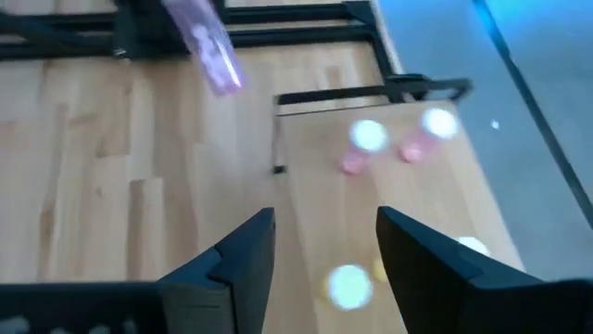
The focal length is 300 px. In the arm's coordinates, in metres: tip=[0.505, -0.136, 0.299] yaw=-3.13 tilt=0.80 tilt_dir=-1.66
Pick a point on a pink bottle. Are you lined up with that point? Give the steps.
Pink bottle: at (437, 129)
Where the gripper would land, going straight down: (287, 282)
Error right in the picture ≈ 0.110 m
Error up in the picture ≈ 0.103 m
Picture right, in the arm's axes = (cos(yaw), sin(yaw)) = (cos(-3.13), sin(-3.13)) = (-1.000, -0.012)
Picture up, in the arm's axes = (-sin(yaw), cos(yaw)) = (0.012, -1.000)
Move = error right · picture right + error up · picture up = 0.110 · (-1.000, -0.012) + 0.103 · (0.012, -1.000) = (-0.109, -0.104) m
New position = tip + move = (0.505, -0.136) + (-0.109, -0.104) = (0.396, -0.240) m
Distance to move = √((-0.109)² + (-0.104)²) = 0.151 m
Lined up (within 0.02 m)? 0.151 ≥ 0.02, so no
